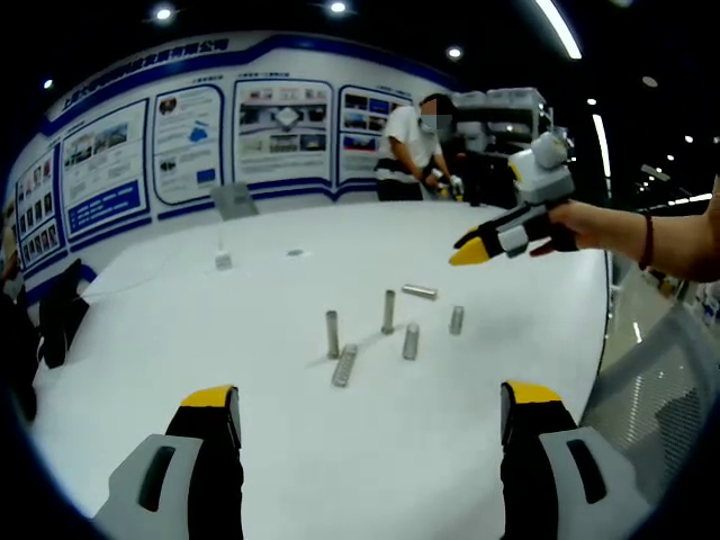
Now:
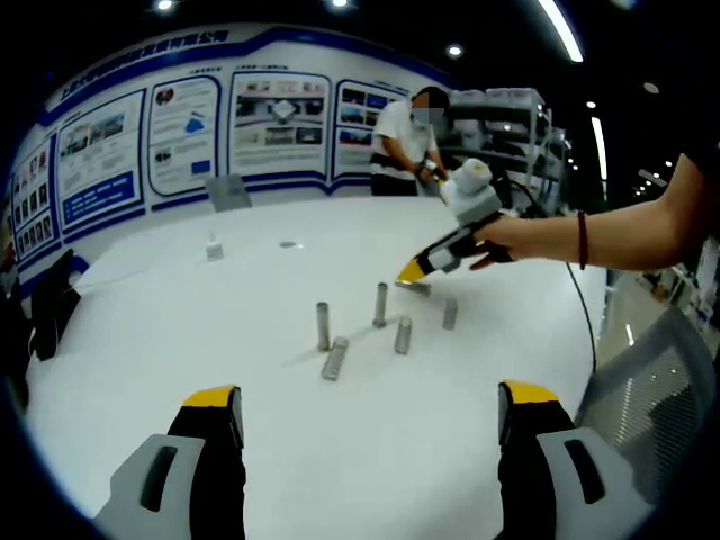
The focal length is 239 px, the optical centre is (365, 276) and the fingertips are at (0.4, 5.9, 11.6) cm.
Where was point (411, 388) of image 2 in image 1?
[418, 393]
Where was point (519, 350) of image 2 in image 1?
[525, 351]
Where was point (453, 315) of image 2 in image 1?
[460, 320]
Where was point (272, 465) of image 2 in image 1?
[281, 468]
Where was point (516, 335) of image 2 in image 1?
[523, 337]
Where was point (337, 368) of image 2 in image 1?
[347, 375]
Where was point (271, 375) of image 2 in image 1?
[281, 382]
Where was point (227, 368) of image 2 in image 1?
[236, 375]
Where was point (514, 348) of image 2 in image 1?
[520, 349]
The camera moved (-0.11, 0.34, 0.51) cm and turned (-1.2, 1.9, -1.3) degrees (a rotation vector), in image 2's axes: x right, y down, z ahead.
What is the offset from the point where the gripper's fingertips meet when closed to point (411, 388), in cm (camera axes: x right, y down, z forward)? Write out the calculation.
In image 1: (418, 393)
Lens distortion: small
Without the rotation = (418, 393) rotated by (1.2, -1.9, 1.3) degrees = (407, 387)
Disparity in x = 407 − 411 = -4 px, too small to triangulate
Estimated depth ≈ 20.9 cm
Right of the camera ≈ 4.4 cm
Down from the camera ≈ 10.8 cm
From the fingertips = (right, down, depth) − fingertips = (4.4, 10.8, 20.9) − (0.4, 5.9, 11.6) = (4.0, 4.9, 9.3) cm
Is that point where the fingertips would close? no
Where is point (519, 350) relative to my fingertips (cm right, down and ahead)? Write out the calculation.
In image 1: (525, 351)
Lens distortion: too large to triangulate
Estimated depth ≈ 25.1 cm
Right of the camera ≈ 19.8 cm
Down from the camera ≈ 9.6 cm
From the fingertips = (right, down, depth) − fingertips = (19.8, 9.6, 25.1) − (0.4, 5.9, 11.6) = (19.4, 3.7, 13.5) cm
Is that point where the fingertips would close? no
